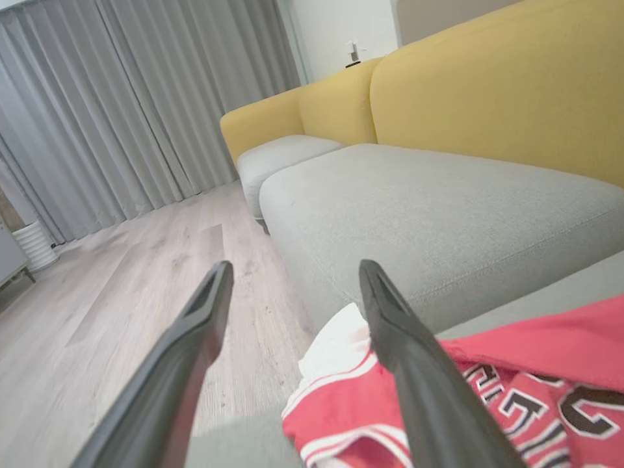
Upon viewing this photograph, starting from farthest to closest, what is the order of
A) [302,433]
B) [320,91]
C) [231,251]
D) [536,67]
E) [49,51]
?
1. [49,51]
2. [320,91]
3. [231,251]
4. [536,67]
5. [302,433]

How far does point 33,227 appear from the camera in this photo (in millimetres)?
2363

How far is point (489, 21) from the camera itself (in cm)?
82.8

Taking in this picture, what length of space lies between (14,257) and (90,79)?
175.4cm

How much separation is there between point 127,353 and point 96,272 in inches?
46.06

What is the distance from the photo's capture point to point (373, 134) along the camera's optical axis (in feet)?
5.015

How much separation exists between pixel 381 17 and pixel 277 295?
150.6cm

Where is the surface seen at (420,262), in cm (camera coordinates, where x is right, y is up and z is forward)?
(16.8, -4.4, 49.8)

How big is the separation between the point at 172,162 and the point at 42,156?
3.874 feet

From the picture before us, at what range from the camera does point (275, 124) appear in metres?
2.614

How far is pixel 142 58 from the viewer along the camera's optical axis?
2881 millimetres

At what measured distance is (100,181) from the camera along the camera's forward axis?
3.068m

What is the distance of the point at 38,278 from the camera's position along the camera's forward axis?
2257 mm

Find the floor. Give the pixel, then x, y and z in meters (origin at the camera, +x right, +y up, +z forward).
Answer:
(94, 292), at (-1.225, -0.327, 1.701)

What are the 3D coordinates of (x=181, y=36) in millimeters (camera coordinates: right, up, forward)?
(-1212, 1832, 2920)

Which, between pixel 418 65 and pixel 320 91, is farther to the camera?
pixel 320 91

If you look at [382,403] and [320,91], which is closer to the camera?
[382,403]

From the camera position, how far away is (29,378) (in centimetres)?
110.3
